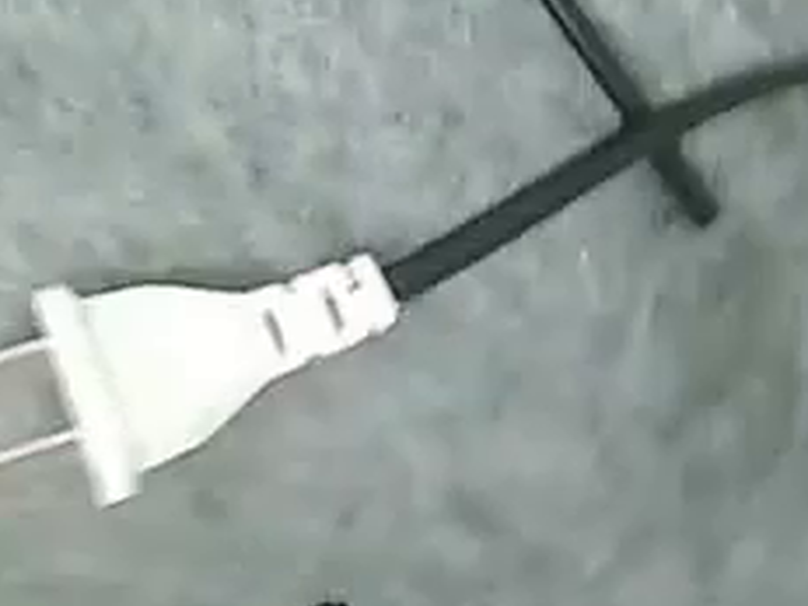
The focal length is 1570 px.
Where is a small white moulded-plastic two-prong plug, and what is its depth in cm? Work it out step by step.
Position in the image: (152, 369)
Edges: (108, 291), (203, 438)
Size in the image = √((203 - 108)² + (438 - 291)²) = 175 px
Physical size ≈ 2.1 cm
Distance from the camera = focal length × physical size / size in the image = 1570 × 2.1 / 175 = 18.8 cm
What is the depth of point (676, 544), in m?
0.20
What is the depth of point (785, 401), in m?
0.20
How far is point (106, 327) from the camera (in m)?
0.18
